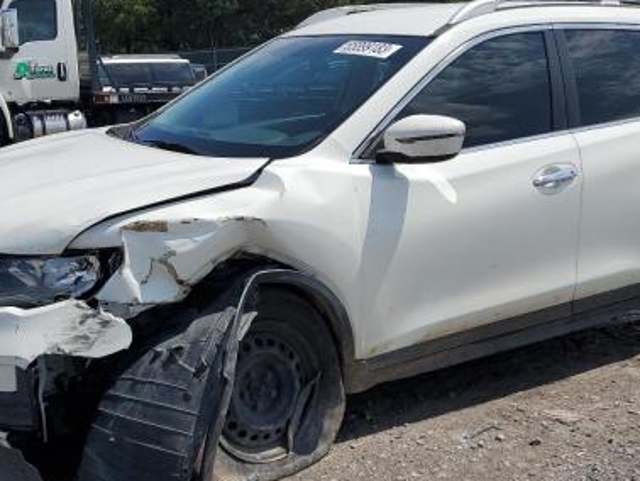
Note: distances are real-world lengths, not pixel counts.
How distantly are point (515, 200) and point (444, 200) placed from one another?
41 cm

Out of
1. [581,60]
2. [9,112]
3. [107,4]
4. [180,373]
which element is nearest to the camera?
[180,373]

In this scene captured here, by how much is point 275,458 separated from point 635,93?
2.63m

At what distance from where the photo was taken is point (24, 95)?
14.6 metres

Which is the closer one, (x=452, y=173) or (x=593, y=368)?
(x=452, y=173)

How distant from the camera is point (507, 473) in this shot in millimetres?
3845

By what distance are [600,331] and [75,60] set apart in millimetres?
11146

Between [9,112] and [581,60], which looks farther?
[9,112]

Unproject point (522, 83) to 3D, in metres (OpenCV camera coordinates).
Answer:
(0.93, -0.72, 4.52)

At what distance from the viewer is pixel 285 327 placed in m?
3.72

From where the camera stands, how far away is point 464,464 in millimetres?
3923

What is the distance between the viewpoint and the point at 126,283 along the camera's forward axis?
3308 mm

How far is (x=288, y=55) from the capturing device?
4.79 meters

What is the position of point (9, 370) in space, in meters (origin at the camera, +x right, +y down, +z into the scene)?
(-1.03, 0.43, 3.20)

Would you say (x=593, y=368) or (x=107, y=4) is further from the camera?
(x=107, y=4)

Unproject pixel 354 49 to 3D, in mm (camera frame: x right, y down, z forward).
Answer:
(157, -863, 4447)

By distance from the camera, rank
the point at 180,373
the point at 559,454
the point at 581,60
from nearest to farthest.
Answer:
1. the point at 180,373
2. the point at 559,454
3. the point at 581,60

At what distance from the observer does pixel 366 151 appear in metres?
3.96

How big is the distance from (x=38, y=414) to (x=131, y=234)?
2.25 feet

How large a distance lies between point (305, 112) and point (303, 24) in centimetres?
115

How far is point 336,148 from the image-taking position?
392 cm

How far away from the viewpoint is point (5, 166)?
4.14 metres

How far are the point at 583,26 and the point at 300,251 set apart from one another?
207 centimetres
